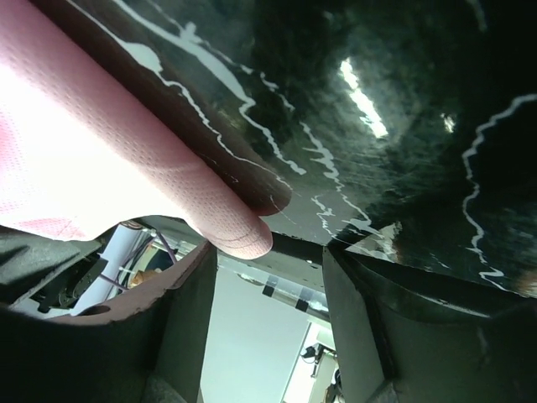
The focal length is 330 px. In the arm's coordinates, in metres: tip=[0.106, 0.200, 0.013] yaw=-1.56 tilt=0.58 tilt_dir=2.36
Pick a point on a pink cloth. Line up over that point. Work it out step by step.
Pink cloth: pixel (90, 163)
Going straight down, the gripper lands at: (276, 229)
Offset right in the picture ≈ -0.059 m
Offset up in the picture ≈ 0.052 m
Picture right, in the arm's axes = (cos(yaw), sin(yaw)) = (cos(-1.56), sin(-1.56)) = (0.011, -1.000)
Picture up, in the arm's axes = (-sin(yaw), cos(yaw)) = (1.000, 0.011)
Move = offset right × picture right + offset up × picture up = -0.059 × (0.011, -1.000) + 0.052 × (1.000, 0.011) = (0.051, 0.060) m
Target = tip + move = (0.106, 0.200) + (0.051, 0.060) = (0.157, 0.260) m
Distance to move = √(0.051² + 0.060²) = 0.079 m
Already lined up (within 0.02 m)? 0.079 ≥ 0.02, so no
